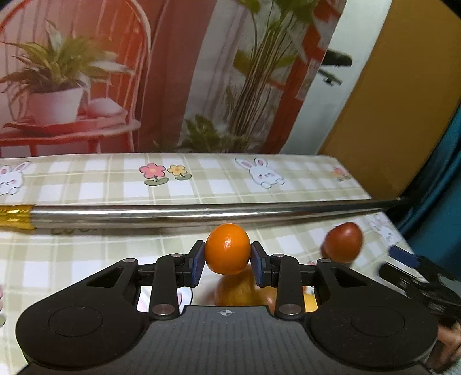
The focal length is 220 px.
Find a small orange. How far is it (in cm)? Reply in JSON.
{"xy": [228, 250], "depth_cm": 13.4}
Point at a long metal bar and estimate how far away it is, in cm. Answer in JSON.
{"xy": [162, 215], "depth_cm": 23.9}
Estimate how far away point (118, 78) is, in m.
0.38
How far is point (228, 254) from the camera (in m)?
0.13
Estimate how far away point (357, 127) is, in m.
0.52
